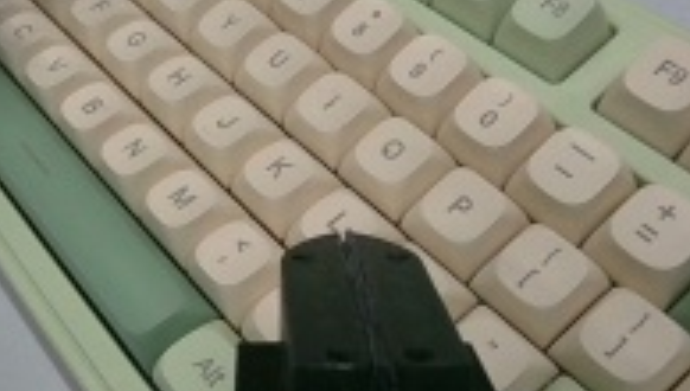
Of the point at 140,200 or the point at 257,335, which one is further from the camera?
the point at 140,200

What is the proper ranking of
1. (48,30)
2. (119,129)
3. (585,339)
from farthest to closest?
(48,30) > (119,129) > (585,339)

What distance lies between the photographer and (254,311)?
0.143m

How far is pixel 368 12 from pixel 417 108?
28mm

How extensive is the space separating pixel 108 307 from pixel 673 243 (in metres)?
0.105

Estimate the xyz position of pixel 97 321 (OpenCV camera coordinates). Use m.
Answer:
(-0.050, 0.026, 0.151)

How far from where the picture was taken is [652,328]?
13.1 centimetres

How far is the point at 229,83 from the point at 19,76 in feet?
0.181

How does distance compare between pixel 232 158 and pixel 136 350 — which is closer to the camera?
pixel 136 350

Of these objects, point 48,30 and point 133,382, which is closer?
point 133,382

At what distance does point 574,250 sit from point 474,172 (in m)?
0.024

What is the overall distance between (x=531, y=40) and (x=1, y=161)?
0.122 m

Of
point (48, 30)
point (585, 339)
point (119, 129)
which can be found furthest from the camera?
point (48, 30)

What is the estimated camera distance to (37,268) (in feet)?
0.530

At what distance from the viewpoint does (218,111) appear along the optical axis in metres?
0.172

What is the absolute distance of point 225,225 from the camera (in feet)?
0.510

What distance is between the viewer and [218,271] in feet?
0.487

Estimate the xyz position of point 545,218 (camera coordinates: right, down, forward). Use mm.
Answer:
(37, 5, 148)

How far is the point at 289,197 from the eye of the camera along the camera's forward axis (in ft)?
0.513

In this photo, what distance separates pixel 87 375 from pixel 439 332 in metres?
0.093

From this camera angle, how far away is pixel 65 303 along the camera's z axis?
15.5 centimetres

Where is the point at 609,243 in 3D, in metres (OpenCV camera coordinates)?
(0.046, 0.009, 0.140)

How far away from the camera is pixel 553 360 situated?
13.5cm
